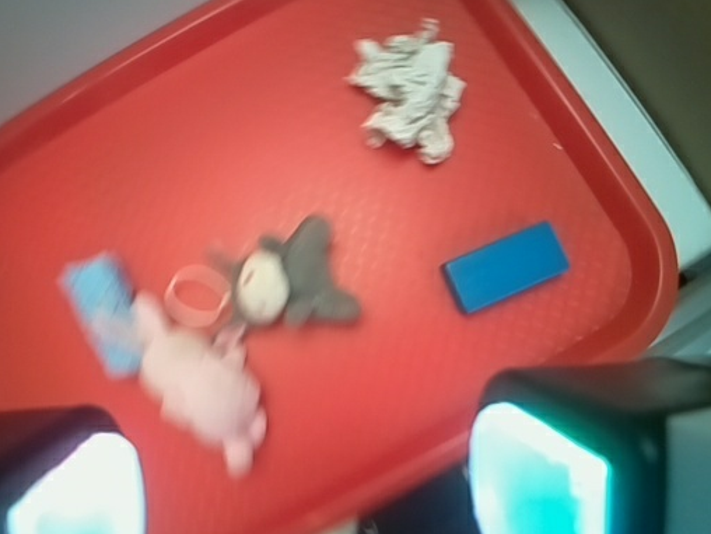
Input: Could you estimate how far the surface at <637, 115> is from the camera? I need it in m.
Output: 0.289
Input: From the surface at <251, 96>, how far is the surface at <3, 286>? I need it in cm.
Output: 19.7
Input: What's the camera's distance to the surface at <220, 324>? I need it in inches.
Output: 10.2
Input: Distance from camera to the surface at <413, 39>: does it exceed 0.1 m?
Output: yep
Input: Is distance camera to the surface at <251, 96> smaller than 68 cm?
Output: yep
